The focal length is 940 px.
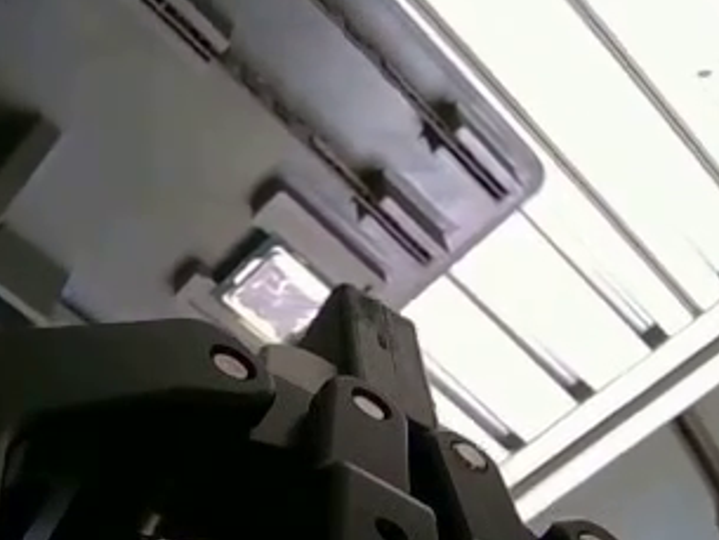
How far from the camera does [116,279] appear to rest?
36.9cm

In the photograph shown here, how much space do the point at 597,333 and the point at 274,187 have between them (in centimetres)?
15.3

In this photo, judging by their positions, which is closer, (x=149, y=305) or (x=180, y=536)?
(x=180, y=536)

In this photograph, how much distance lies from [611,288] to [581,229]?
0.032 m

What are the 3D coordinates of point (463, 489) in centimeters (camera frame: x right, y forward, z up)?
(1.3, 11.1, -2.7)

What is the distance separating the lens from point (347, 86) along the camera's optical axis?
0.340 meters

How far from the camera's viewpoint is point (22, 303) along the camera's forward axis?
1.086 ft

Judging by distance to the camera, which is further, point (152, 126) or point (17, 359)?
point (152, 126)

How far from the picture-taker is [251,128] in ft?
1.133

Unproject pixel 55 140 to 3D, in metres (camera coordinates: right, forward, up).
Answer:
(-0.110, 0.338, 0.046)

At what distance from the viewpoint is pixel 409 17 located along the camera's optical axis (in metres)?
0.333

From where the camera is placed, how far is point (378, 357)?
0.136m

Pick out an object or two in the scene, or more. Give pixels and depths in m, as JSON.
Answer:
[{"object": "holder", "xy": [111, 163], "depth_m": 0.349}]

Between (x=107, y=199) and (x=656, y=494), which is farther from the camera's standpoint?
(x=656, y=494)

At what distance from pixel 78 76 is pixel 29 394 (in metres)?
0.266

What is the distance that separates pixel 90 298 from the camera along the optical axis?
37.2cm

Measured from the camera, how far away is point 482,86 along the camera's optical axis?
35.0cm

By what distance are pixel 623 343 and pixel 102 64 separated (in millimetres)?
240
